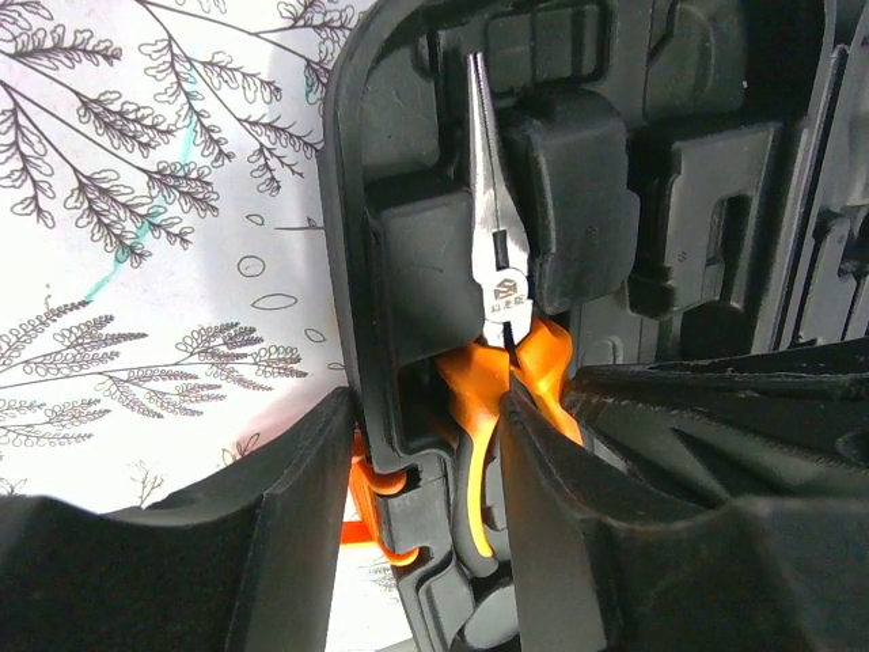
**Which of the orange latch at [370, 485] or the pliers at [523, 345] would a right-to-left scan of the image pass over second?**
the orange latch

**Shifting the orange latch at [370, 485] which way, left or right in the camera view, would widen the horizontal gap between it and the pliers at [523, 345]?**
left

